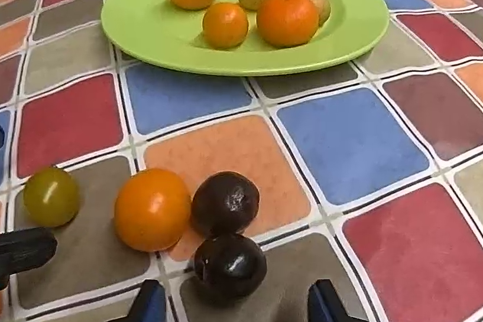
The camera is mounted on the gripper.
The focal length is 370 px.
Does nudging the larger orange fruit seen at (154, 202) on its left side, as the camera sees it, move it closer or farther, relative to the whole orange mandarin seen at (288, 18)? Closer.
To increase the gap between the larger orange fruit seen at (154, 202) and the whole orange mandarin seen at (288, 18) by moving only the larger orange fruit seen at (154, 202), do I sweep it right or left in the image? Left.
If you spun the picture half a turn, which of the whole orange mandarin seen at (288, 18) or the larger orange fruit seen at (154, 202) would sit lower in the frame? The whole orange mandarin.
